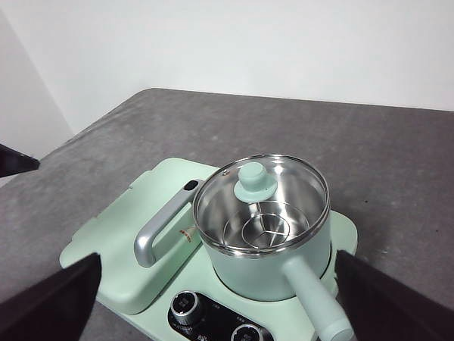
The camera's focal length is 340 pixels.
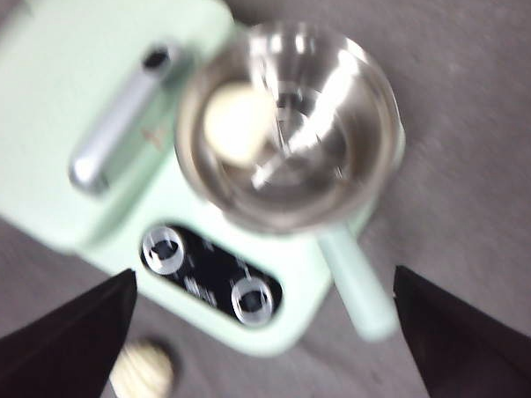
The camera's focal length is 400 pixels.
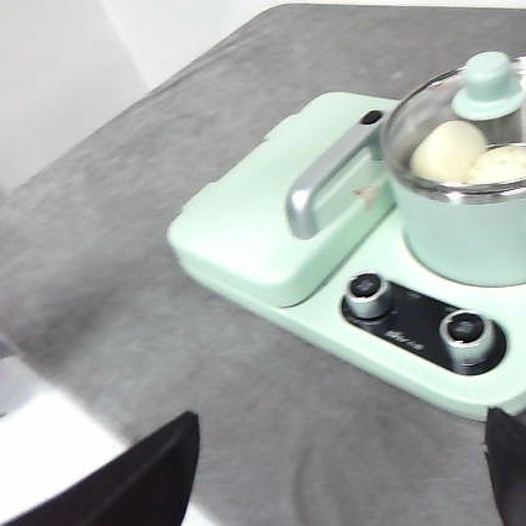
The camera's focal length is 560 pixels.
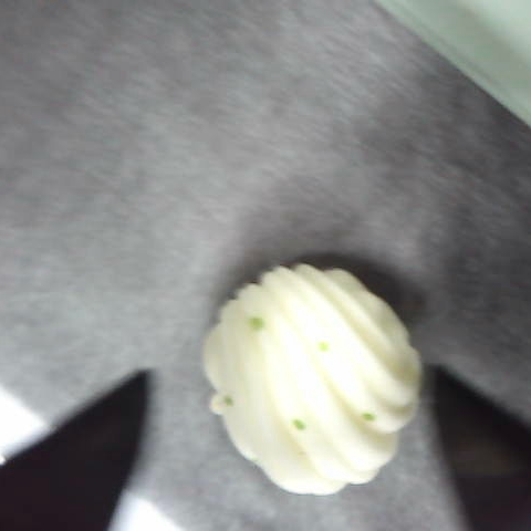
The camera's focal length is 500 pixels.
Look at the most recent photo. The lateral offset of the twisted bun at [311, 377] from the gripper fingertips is 4 mm to the right.
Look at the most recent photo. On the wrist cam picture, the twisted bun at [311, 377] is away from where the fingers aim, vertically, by 7 mm up.
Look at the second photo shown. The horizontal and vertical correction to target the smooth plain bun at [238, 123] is 20 mm to the left and 9 mm up.
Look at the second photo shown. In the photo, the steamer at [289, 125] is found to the right of the gripper.
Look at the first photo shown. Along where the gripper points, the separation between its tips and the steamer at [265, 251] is 184 mm.
